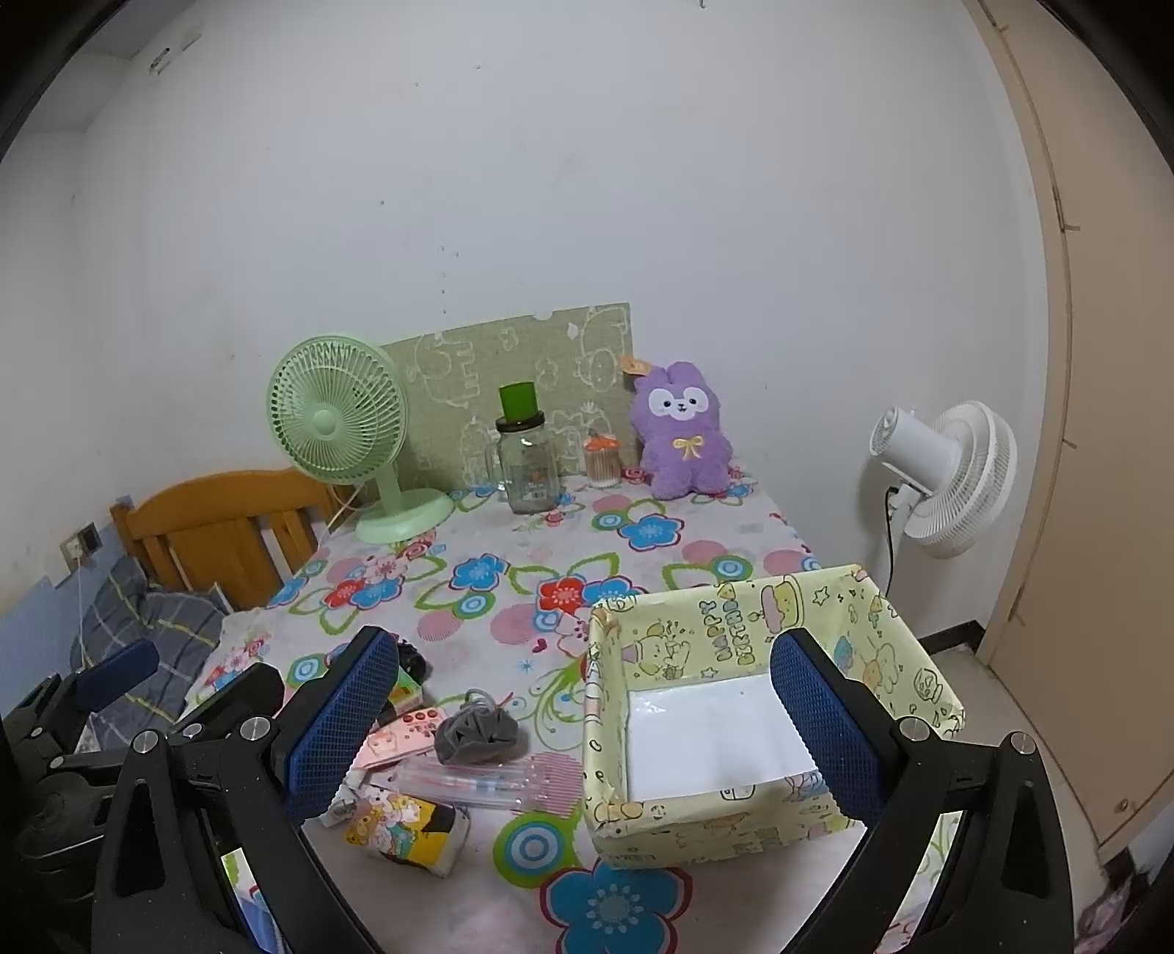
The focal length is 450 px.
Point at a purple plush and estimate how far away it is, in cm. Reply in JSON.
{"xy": [683, 434], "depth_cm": 62.9}
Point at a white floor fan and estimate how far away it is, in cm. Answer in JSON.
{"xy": [947, 478], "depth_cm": 56.6}
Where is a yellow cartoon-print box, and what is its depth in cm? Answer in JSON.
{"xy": [771, 716], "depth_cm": 27.8}
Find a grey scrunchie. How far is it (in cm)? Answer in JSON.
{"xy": [479, 734], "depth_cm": 26.4}
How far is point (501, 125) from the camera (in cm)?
53.5
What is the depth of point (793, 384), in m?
0.716
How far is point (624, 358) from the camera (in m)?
0.707
